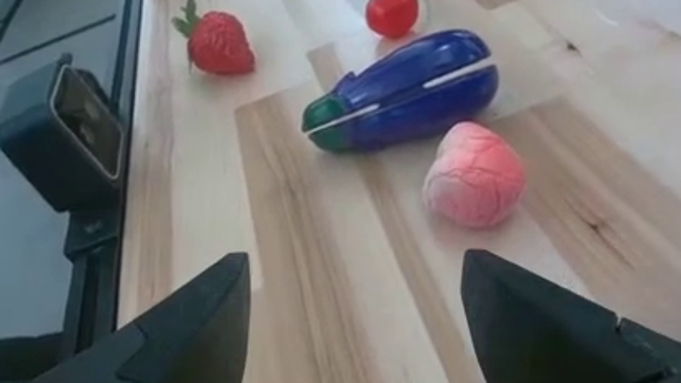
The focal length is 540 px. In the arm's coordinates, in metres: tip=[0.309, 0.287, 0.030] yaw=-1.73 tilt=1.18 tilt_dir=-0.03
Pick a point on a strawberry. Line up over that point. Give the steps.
Strawberry: at (217, 42)
Spot straight below the gripper: (401, 380)
Error right in the image ≈ -0.069 m
Error up in the image ≈ 0.179 m
Image right, in the arm's axes = (cos(yaw), sin(yaw)) = (cos(-1.73), sin(-1.73)) = (-0.159, -0.987)
Image up, in the arm's axes = (-sin(yaw), cos(yaw)) = (0.987, -0.159)
Move = error right × image right + error up × image up = -0.069 × (-0.159, -0.987) + 0.179 × (0.987, -0.159) = (0.188, 0.040) m
Goal = tip + move = (0.309, 0.287) + (0.188, 0.040) = (0.497, 0.327) m
Length of the move = √(0.188² + 0.040²) = 0.192 m
Lined up before moving (within 0.02 m)? 0.192 ≥ 0.02, so no
